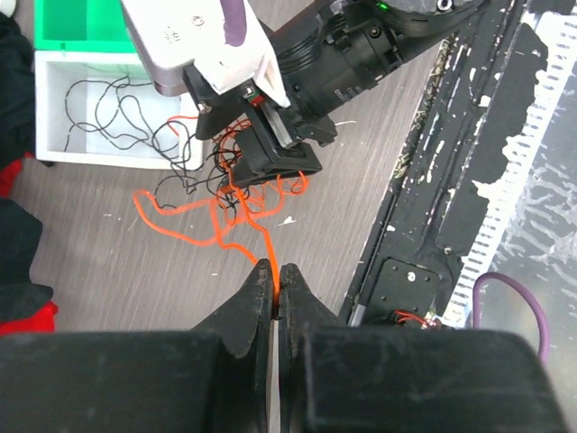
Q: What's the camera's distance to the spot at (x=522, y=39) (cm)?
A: Maybe 43.1 cm.
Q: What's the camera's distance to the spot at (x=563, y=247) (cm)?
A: Maybe 45.0 cm.
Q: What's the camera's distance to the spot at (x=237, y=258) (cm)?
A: Maybe 50.5 cm.
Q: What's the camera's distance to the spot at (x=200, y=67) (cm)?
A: Maybe 14.4 cm.
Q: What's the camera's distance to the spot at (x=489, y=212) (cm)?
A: Maybe 45.7 cm.
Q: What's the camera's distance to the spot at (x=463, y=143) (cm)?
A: Maybe 45.3 cm.
